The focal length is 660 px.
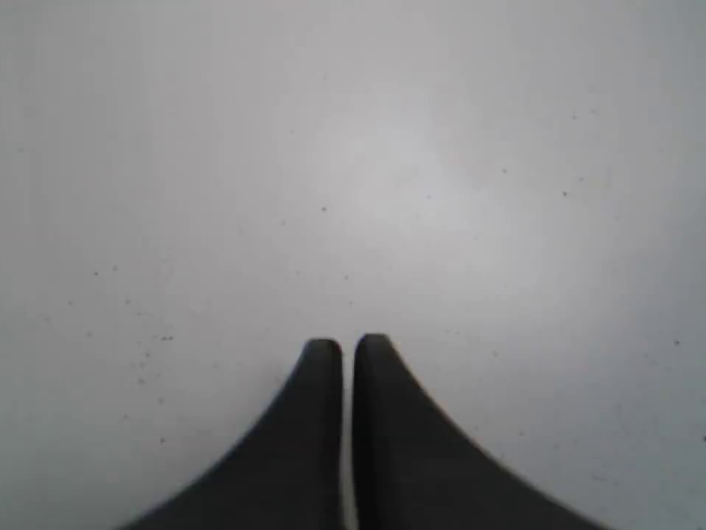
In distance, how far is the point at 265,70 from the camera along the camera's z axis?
158mm

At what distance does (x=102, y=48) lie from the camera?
0.526 feet

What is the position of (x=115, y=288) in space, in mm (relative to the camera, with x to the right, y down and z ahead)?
(-54, 5, 151)

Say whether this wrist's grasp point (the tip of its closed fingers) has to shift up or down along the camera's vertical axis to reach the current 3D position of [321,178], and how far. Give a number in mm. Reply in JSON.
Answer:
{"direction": "up", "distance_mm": 42}

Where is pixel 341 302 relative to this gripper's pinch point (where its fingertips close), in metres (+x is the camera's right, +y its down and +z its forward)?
(-0.001, -0.014, 0.026)

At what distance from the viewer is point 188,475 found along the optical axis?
14.4 centimetres

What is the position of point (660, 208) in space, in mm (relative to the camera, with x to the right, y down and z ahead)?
(69, -13, 151)

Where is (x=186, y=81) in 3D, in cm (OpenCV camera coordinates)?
(-4.1, -4.5, 15.8)

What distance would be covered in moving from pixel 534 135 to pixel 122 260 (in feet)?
0.327

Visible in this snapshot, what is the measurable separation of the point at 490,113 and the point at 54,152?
10.4 cm

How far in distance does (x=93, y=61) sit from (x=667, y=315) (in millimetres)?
146

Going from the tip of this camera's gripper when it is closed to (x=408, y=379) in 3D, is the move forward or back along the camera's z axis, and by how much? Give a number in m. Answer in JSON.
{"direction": "back", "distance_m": 0.024}

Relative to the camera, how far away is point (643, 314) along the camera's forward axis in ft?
0.484

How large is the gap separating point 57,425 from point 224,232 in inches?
2.17

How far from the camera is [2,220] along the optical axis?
15.4 cm

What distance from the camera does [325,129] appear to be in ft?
0.511

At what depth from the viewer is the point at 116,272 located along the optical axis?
0.496 ft

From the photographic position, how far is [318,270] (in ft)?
0.493

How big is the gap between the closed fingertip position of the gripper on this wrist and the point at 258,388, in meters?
0.030

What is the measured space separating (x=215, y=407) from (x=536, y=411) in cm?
6.9

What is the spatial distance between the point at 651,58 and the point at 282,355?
0.362 ft

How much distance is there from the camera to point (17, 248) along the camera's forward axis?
0.152m
